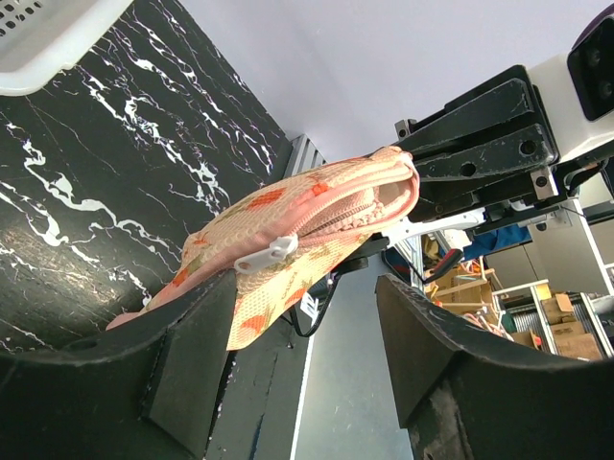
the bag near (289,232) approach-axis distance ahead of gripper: 0.012 meters
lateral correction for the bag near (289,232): Left: 0.006 meters
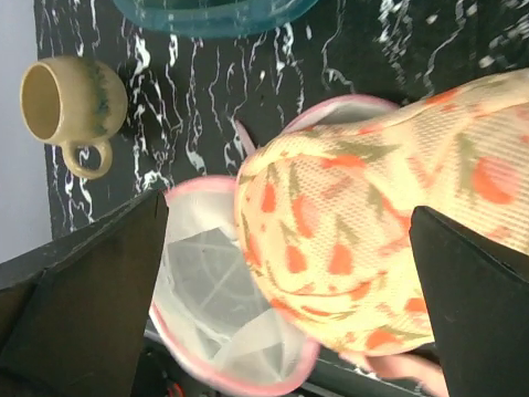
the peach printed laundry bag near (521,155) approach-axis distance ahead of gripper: 0.069 meters
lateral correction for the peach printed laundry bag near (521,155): Right: 0.127 meters
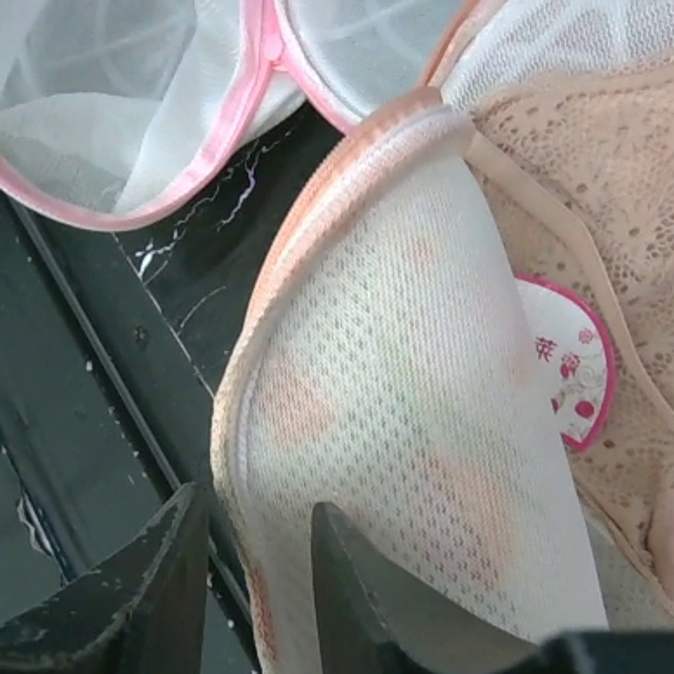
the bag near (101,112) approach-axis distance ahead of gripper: 0.191 meters
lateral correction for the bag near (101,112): Left: 0.061 meters
